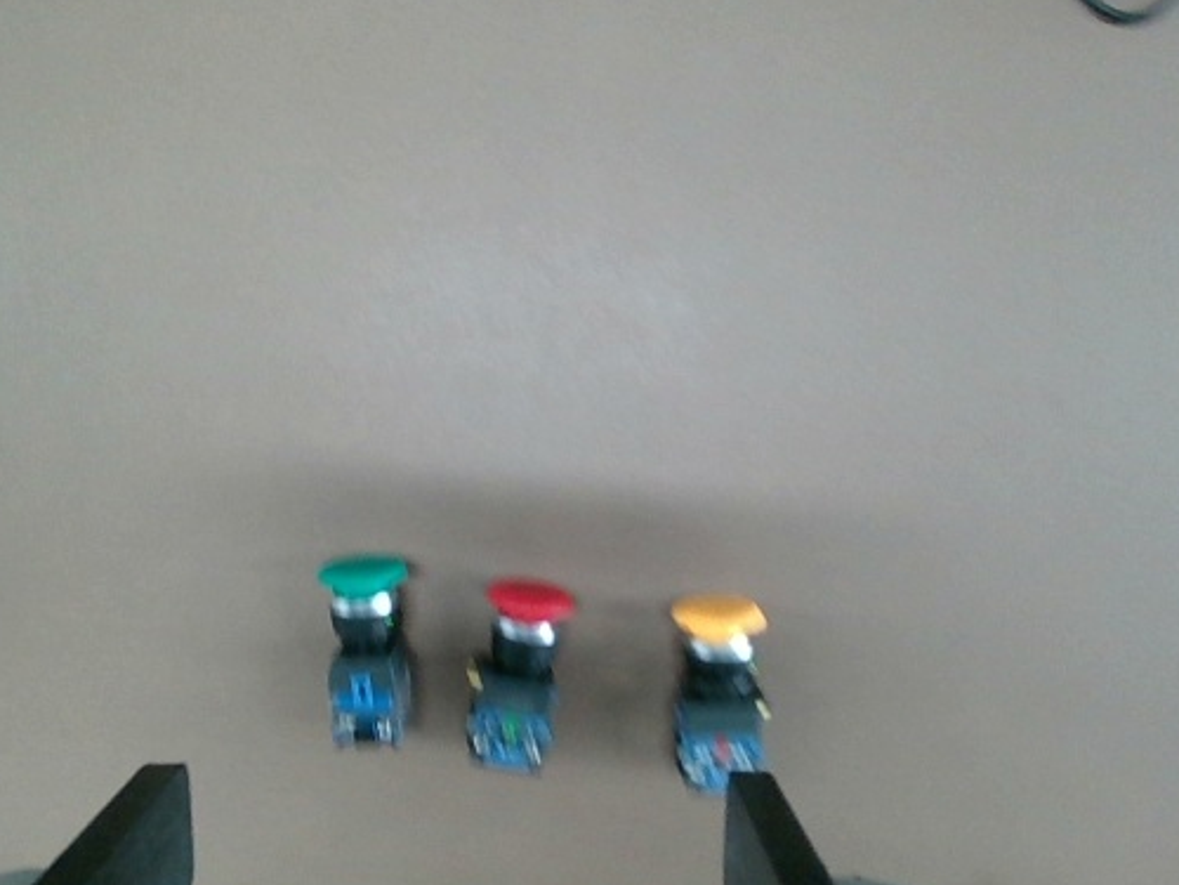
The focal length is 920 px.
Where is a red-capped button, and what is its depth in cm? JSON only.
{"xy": [529, 600], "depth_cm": 39.8}
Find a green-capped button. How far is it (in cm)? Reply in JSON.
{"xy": [357, 577], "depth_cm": 38.8}
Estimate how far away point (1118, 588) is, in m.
0.41
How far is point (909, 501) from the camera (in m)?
0.41
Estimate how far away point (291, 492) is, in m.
0.42
